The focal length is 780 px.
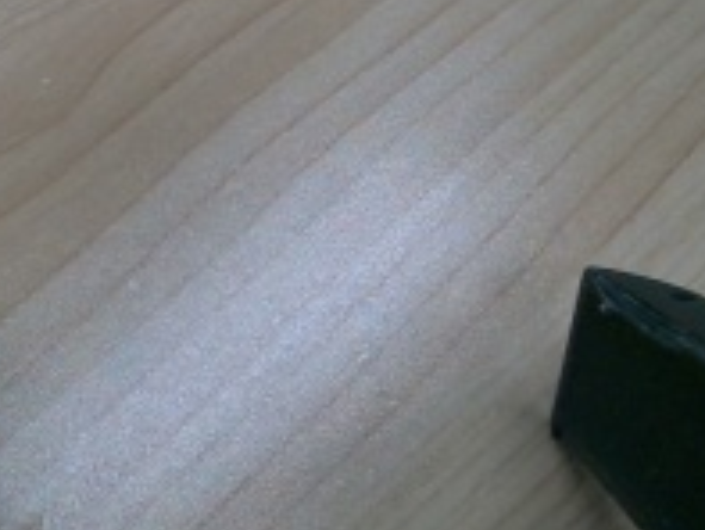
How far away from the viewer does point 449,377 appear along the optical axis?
110mm

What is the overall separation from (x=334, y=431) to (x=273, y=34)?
0.227 feet

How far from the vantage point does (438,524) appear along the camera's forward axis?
0.329 feet

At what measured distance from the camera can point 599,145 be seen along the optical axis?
136mm

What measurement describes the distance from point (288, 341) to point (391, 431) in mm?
18

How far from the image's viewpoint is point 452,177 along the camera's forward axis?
0.417 feet

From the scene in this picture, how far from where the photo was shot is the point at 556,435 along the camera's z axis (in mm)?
110

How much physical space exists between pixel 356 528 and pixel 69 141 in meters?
0.07

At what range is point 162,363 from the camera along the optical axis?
0.10m

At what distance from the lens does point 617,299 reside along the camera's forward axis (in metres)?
0.09

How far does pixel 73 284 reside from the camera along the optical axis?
0.345 feet

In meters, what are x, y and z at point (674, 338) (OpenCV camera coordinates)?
(0.031, 0.007, 0.083)

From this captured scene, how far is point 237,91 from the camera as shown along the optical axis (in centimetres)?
12.7

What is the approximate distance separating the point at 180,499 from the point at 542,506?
0.05 m

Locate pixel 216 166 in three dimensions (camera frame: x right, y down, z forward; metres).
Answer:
(-0.021, -0.015, 0.119)

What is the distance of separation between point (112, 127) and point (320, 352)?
4.8cm

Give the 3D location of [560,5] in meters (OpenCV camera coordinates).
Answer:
(0.035, -0.045, 0.150)

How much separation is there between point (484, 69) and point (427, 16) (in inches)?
0.56

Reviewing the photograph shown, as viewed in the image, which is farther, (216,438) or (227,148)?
(227,148)
